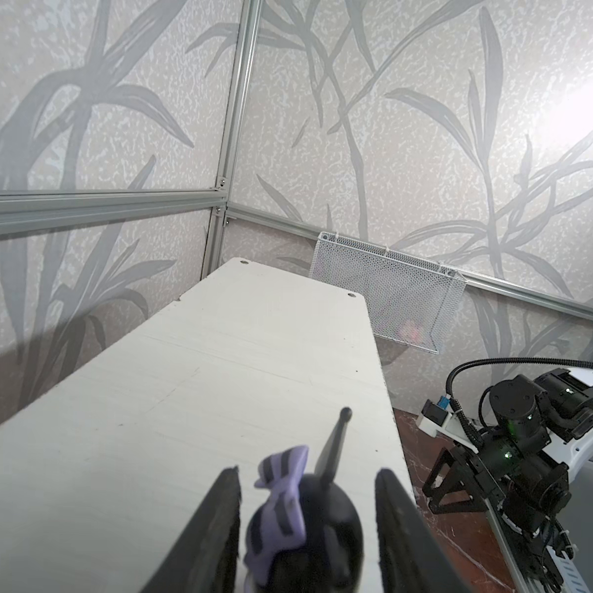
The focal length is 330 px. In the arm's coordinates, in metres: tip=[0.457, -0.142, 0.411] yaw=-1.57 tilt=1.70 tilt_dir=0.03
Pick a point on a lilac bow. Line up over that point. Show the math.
Lilac bow: pixel (299, 529)
Where the gripper would land: (307, 487)
Error right in the picture ≈ -0.003 m
Error up in the picture ≈ -0.017 m
Picture right, in the arm's axes = (cos(yaw), sin(yaw)) = (cos(-1.57), sin(-1.57)) = (0.001, -1.000)
Picture up, in the arm's axes = (-sin(yaw), cos(yaw)) = (1.000, 0.001)
Move = error right · picture right + error up · picture up = -0.003 · (0.001, -1.000) + (-0.017) · (1.000, 0.001) = (-0.017, 0.003) m
Target = tip + move = (0.457, -0.142) + (-0.017, 0.003) = (0.440, -0.139) m
Length of the move = √((-0.017)² + 0.003²) = 0.017 m
Lined up before the move (within 0.02 m)? 0.017 < 0.02, so yes
